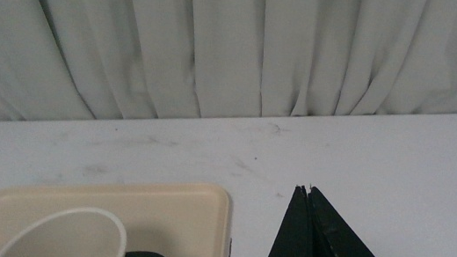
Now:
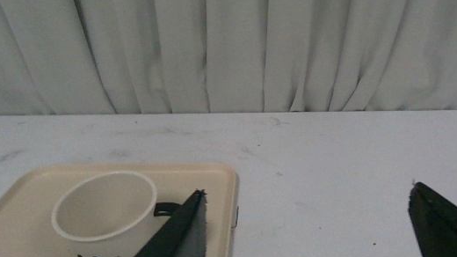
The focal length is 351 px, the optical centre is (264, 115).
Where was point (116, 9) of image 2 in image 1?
[84, 1]
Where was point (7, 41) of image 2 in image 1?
out of view
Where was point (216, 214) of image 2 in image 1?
[205, 250]
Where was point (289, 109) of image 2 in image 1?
[290, 113]
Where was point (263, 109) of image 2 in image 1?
[260, 113]
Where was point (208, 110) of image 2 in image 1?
[199, 115]
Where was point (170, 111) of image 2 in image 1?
[156, 116]
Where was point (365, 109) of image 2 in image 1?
[376, 113]
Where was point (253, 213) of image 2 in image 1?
[249, 248]
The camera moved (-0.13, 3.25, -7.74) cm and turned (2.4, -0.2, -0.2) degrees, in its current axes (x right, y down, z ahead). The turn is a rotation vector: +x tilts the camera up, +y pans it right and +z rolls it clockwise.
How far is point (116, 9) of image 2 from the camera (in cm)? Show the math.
Match in image 1: (84, 1)
Lens distortion: small
With the camera's turn undone = (84, 1) rotated by (-2.4, 0.2, 0.2) degrees = (88, 17)
Parallax in x = 88 - 116 = -28 px
Pixels from centre = 88 - 264 = -176 px
Depth = (focal length · move right - pixels from centre · move ahead) / parallax = (351 · (-0.13) - (-176) · (-7.74)) / (-28) = (-45.63 - 1362.24) / (-28) = -1407.87 / (-28) = 50.3 cm
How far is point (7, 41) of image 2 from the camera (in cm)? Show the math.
Match in image 1: out of view, so can't triangulate
Depth by eye ≈ 55.7 cm
